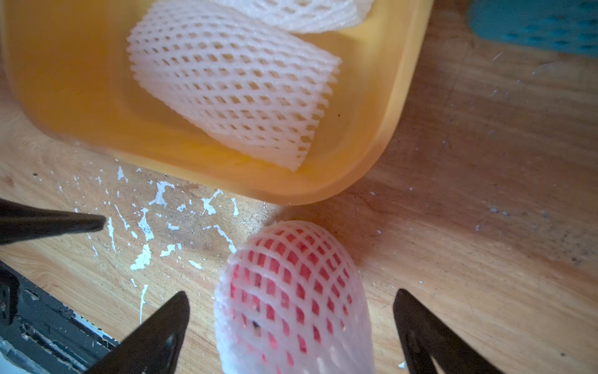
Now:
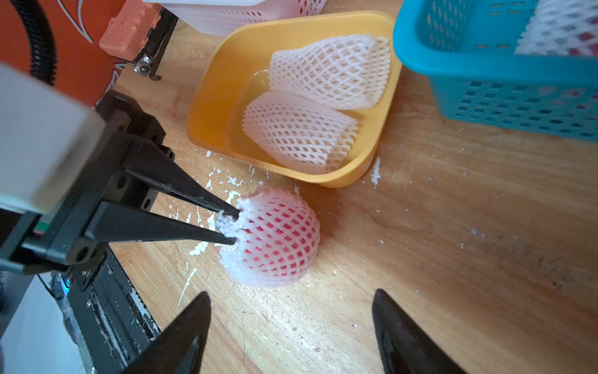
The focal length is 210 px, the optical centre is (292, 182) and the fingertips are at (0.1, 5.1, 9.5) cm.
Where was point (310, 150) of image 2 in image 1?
[269, 130]
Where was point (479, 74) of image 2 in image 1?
out of view
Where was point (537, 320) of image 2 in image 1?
[546, 296]
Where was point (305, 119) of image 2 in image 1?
[249, 70]
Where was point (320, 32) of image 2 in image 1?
out of view
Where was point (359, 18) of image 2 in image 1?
out of view
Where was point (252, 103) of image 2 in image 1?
[137, 30]
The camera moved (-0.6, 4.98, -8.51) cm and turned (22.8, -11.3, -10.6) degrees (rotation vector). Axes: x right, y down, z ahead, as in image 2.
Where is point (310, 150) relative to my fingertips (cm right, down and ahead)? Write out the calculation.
Match in image 1: (269, 130)
Lens distortion: small
Without the rotation = (269, 130) rotated by (-22.8, 11.3, 10.6) degrees = (313, 215)
Disparity in y = 215 - 150 = 65 px
Pixels from centre = 215 - 182 = 33 px
Depth = (focal length × move down - pixels from centre × move ahead) / disparity = (210 × 4.98 - 33 × (-8.51)) / 65 = (1045.8 - (-280.83)) / 65 = 1326.63 / 65 = 20.4 cm
Right of the camera ≈ 1.7 cm
Down from the camera ≈ -2.9 cm
Offset = (right, down, depth) - fingertips = (1.7, -2.9, 20.4) - (0.1, 5.1, 9.5) = (1.6, -8.0, 10.9) cm
Between the fingers? no
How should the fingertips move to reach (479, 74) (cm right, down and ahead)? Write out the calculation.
Match in image 1: out of view, so can't triangulate
Depth ≈ 10.8 cm
Right of the camera ≈ 9.7 cm
Down from the camera ≈ -5.2 cm
Offset = (right, down, depth) - fingertips = (9.7, -5.2, 10.8) - (0.1, 5.1, 9.5) = (9.6, -10.3, 1.3) cm
Between the fingers? no
